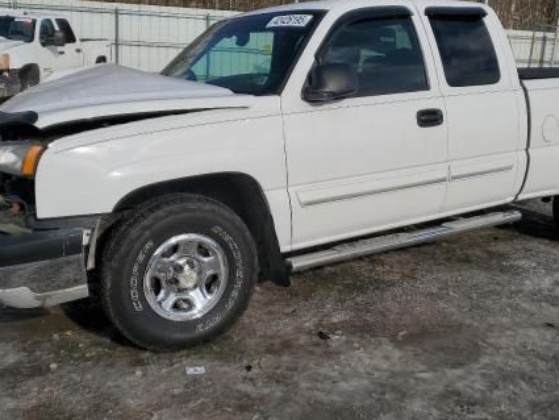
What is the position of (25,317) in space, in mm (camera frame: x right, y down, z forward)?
(-1500, 637, 4094)

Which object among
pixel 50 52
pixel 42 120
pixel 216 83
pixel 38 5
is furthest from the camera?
pixel 38 5

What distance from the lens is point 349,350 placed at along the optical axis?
12.2 ft

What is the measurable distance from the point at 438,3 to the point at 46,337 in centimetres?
326

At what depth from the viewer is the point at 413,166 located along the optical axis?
14.1 ft

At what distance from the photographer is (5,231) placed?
337 cm

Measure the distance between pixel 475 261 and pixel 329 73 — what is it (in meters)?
2.29

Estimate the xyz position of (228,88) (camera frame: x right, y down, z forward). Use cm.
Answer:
(-30, -71, 400)

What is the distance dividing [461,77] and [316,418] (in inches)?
101

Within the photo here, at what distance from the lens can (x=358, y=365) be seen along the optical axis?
140 inches

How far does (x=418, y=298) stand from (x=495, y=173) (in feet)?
3.44

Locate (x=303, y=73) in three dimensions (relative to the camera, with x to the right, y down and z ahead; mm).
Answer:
(135, -776, 3864)

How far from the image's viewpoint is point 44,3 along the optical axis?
2146 centimetres

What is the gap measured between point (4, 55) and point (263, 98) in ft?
29.8

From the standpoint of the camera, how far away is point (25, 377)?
3407 millimetres

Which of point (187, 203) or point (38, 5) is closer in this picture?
point (187, 203)

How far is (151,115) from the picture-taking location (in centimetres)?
355

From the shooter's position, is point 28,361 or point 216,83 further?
point 216,83

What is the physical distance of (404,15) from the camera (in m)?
4.39

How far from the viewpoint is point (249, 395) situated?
10.7 ft

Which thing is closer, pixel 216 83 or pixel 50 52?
pixel 216 83

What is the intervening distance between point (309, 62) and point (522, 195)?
6.94ft

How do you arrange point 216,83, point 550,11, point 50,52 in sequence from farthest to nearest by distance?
point 550,11, point 50,52, point 216,83
